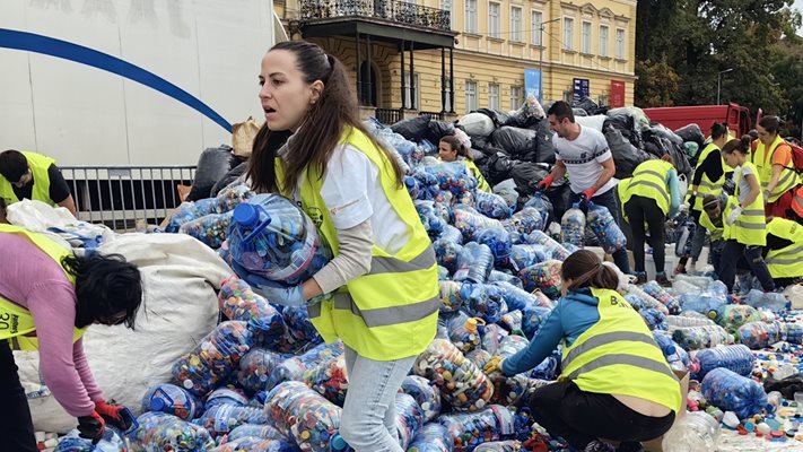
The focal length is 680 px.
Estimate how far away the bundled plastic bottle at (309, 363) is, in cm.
336.9
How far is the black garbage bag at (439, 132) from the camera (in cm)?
836.7
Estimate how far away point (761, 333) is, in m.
4.848
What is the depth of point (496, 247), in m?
5.266
